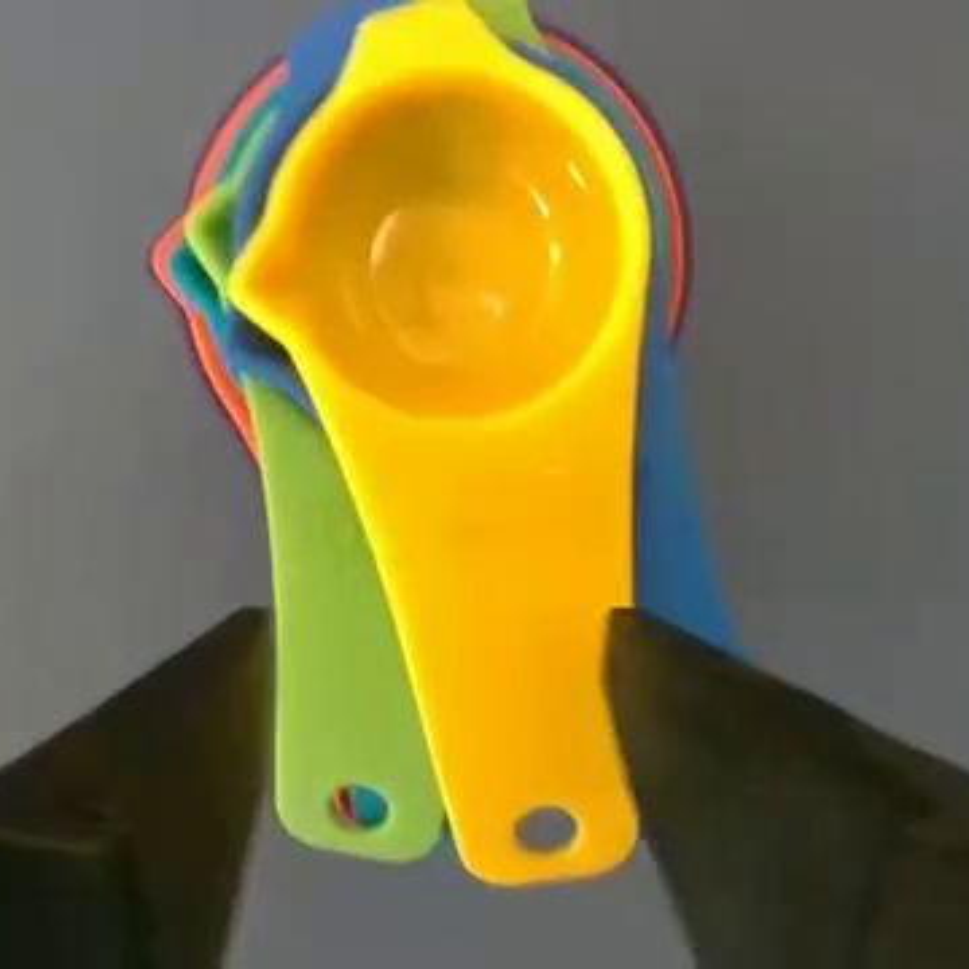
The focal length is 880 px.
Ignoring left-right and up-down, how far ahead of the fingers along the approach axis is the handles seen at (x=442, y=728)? Approximately 0.010 meters.
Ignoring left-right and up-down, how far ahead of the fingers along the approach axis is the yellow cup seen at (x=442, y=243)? Approximately 0.031 meters.
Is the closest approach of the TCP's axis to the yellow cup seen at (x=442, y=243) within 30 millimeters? no
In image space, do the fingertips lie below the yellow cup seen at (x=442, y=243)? Yes.
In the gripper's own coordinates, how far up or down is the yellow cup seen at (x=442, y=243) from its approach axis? Up 0.046 meters.
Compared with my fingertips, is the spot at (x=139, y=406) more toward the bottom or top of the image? Top.
